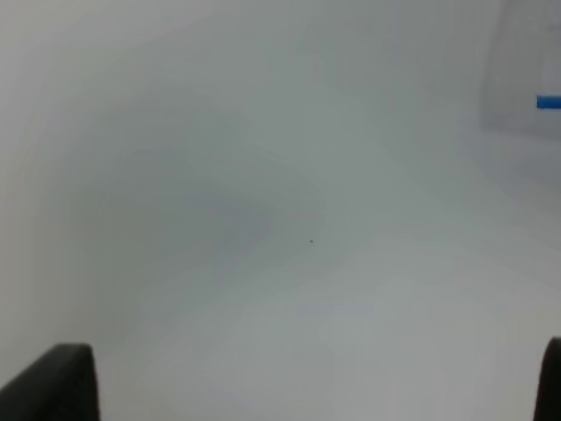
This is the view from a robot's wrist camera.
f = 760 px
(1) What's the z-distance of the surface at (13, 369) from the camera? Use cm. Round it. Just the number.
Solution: 35
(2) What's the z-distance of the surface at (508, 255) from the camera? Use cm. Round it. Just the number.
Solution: 38
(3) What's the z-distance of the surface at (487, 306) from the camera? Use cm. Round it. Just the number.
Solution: 36
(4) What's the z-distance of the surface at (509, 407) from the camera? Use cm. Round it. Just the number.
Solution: 33
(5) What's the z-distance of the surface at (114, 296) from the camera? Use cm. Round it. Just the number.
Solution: 37
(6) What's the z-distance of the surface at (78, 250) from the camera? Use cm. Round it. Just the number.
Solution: 39
